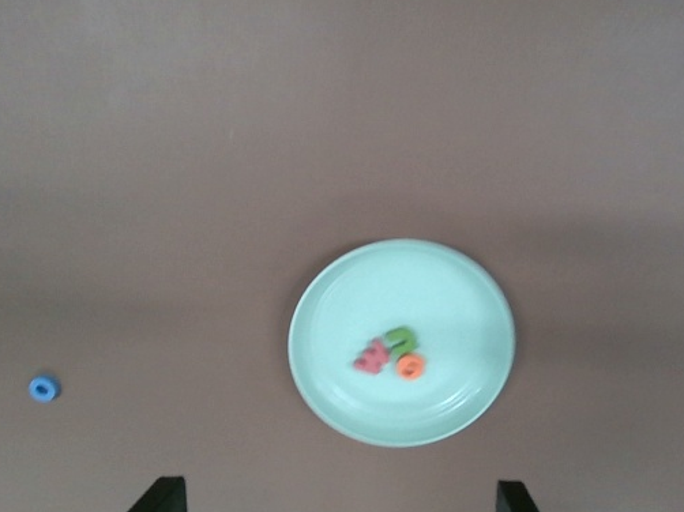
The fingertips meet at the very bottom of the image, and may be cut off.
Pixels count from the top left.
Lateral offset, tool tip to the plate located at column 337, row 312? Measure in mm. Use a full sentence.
Compared with the fingertips, the plate located at column 337, row 312 sits off to the side by 25 mm left.

